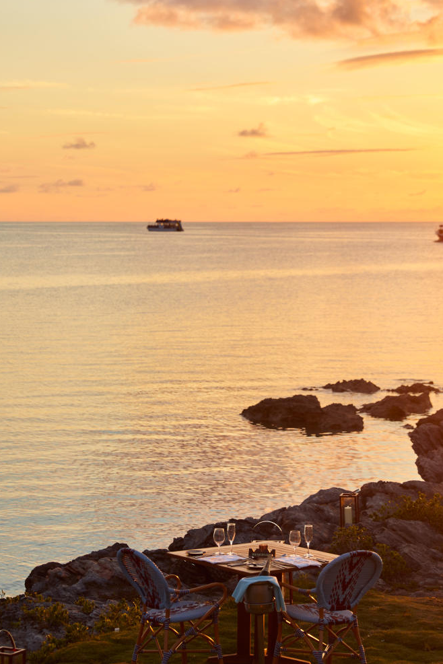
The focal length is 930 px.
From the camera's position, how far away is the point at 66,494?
75.2 feet

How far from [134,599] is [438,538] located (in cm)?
518

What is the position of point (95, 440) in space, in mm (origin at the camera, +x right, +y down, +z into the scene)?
(-3920, 3392, 28979)

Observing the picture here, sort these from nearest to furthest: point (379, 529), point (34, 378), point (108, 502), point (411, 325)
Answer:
point (379, 529), point (108, 502), point (34, 378), point (411, 325)

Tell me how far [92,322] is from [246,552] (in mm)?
54996

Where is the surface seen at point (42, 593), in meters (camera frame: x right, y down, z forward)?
(-2.61, 3.81, 13.61)

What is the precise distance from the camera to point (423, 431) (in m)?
23.8

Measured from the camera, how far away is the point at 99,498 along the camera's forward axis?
22.5 m

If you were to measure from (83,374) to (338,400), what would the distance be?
12.3 m

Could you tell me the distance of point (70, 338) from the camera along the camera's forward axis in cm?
5528

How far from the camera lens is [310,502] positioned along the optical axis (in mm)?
18459

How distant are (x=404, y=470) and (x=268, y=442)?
17.2ft

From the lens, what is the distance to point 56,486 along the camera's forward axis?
23.6m

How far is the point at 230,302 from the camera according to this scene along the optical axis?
261 ft

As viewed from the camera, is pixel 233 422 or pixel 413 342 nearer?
pixel 233 422

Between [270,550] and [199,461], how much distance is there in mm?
16590

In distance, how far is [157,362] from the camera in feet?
154

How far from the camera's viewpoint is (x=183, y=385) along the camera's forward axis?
3905cm

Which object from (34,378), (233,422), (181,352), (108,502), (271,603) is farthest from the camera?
(181,352)

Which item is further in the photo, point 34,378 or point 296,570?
point 34,378

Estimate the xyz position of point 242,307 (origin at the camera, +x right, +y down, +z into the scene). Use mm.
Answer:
(1674, -1965, 75400)

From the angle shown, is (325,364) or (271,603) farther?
(325,364)

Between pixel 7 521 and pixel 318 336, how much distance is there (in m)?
39.1
